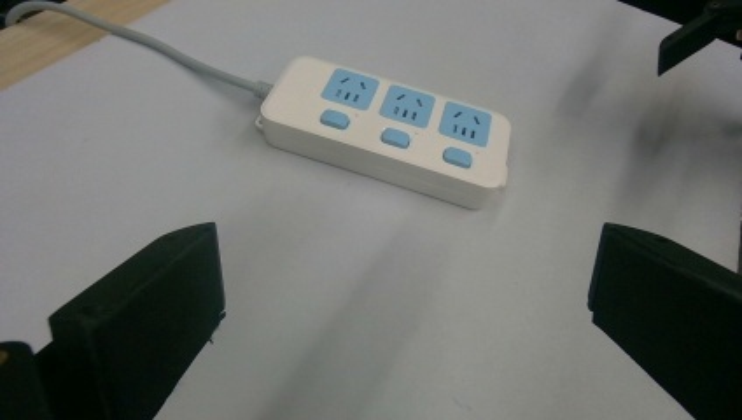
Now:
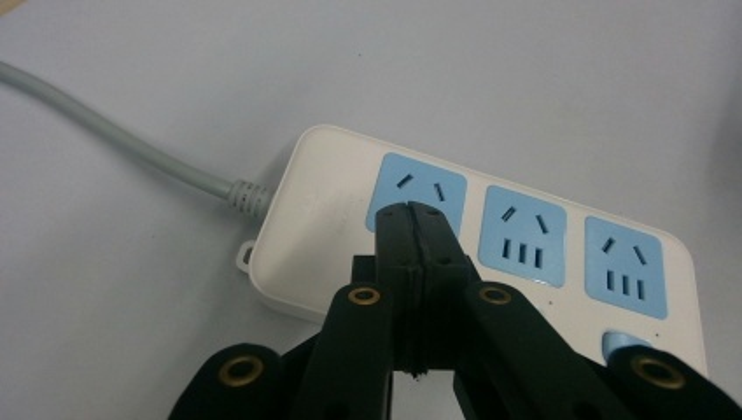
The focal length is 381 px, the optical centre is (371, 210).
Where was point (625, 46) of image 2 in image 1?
[513, 35]
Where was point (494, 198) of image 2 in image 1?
[393, 90]
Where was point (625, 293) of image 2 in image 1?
[463, 134]
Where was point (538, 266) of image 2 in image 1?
[413, 119]
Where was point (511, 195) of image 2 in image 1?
[404, 89]
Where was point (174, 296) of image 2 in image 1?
[221, 139]
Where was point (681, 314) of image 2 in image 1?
[495, 146]
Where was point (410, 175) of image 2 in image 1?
[348, 78]
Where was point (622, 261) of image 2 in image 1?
[465, 121]
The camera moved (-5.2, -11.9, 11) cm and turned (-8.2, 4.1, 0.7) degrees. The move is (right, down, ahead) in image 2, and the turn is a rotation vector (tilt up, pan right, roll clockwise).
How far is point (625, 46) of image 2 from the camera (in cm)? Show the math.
Same point in image 1: (513, 35)
Lens distortion: small
With the camera's turn undone = (513, 35) rotated by (8.2, -4.1, -0.7) degrees = (490, -32)
Parallax in x = 490 − 625 = -135 px
Pixels from centre = 490 − 371 = 119 px
Depth = (focal length × move right − pixels from centre × move ahead) ÷ parallax = (381 × (-5.2) − 119 × 11) ÷ (-135) = (-1981.2 − 1309) ÷ (-135) = -3290.2 ÷ (-135) = 24.4 cm
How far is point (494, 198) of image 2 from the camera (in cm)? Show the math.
Same point in image 1: (393, 90)
Lens distortion: small
With the camera's turn undone = (393, 90) rotated by (8.2, -4.1, -0.7) degrees = (364, 27)
Parallax in y = 27 − 198 = -171 px
Pixels from centre = 27 − 210 = -183 px
Depth = (focal length × move down − pixels from centre × move ahead) ÷ parallax = (381 × (-11.9) − (-183) × 11) ÷ (-171) = (-4533.9 − (-2013)) ÷ (-171) = -2520.9 ÷ (-171) = 14.7 cm
